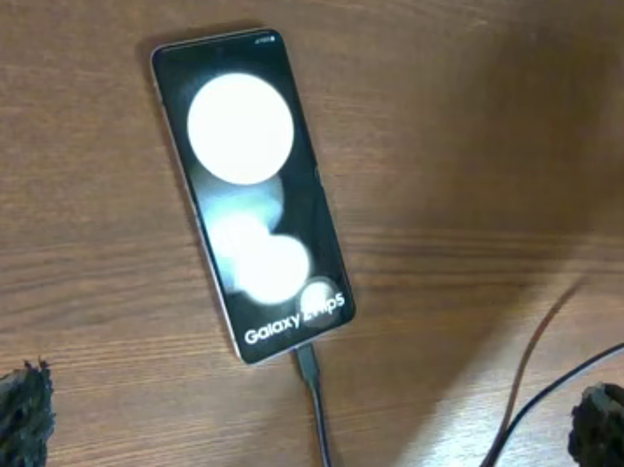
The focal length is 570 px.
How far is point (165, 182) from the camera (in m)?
0.280
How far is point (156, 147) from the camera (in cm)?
27.9
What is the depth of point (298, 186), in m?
0.305
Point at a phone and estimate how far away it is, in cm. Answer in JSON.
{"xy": [224, 74], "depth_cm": 28.6}
